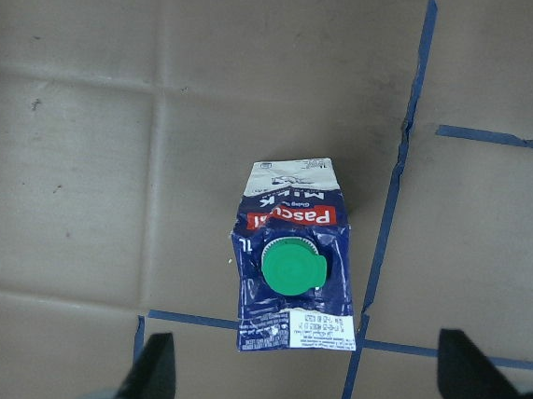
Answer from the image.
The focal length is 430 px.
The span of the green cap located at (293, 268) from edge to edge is 3.5 cm.
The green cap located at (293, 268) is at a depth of 23.9 cm.
